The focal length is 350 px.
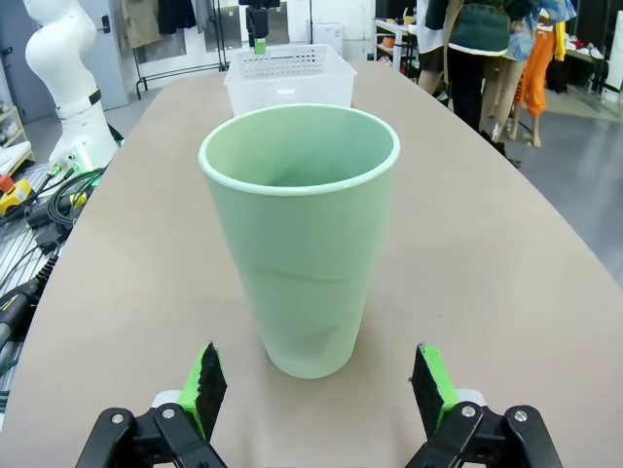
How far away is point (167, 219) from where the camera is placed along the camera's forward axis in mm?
367

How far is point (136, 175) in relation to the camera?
0.45 metres

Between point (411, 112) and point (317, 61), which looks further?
point (317, 61)

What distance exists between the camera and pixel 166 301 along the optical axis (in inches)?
11.14

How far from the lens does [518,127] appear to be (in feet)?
8.48

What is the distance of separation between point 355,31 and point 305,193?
161.49 inches

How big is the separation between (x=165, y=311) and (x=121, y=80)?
12.252ft

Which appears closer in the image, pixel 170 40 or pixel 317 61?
pixel 317 61

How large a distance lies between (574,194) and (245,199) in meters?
2.50

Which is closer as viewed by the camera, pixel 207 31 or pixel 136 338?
pixel 136 338

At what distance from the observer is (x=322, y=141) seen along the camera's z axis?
0.19 m

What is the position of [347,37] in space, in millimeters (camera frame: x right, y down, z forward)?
(368, -2333, 3463)

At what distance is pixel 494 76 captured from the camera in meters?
1.78

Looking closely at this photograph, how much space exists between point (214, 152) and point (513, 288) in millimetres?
271

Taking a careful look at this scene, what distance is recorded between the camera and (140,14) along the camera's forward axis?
2.71 m

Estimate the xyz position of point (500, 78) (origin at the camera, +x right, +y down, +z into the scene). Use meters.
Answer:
(1.125, -1.015, 1.757)

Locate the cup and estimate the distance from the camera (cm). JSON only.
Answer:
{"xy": [299, 244], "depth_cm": 13.5}

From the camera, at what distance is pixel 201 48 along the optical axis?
324.9 cm
